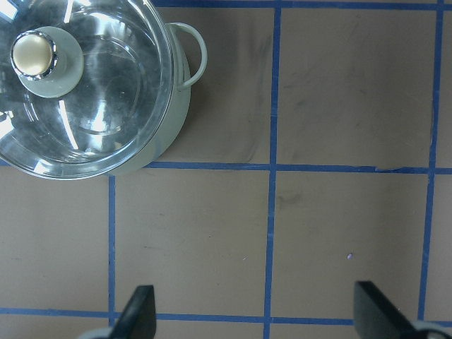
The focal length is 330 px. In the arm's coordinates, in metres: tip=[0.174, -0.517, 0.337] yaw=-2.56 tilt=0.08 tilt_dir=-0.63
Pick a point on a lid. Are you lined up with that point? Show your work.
Lid: at (55, 123)
Where the gripper would land: (242, 204)
Gap right in the image ≈ -0.221 m
Gap up in the image ≈ 0.111 m
Image right, in the arm's axes = (cos(yaw), sin(yaw)) = (cos(-2.56), sin(-2.56)) = (-0.836, -0.549)
Image up, in the arm's axes = (-sin(yaw), cos(yaw)) = (0.549, -0.836)
Move = gap right × image right + gap up × image up = -0.221 × (-0.836, -0.549) + 0.111 × (0.549, -0.836) = (0.246, 0.029) m
New position = tip + move = (0.174, -0.517) + (0.246, 0.029) = (0.420, -0.488) m
Length of the move = √(0.246² + 0.029²) = 0.248 m
Lined up (within 0.02 m)? 0.248 ≥ 0.02, so no
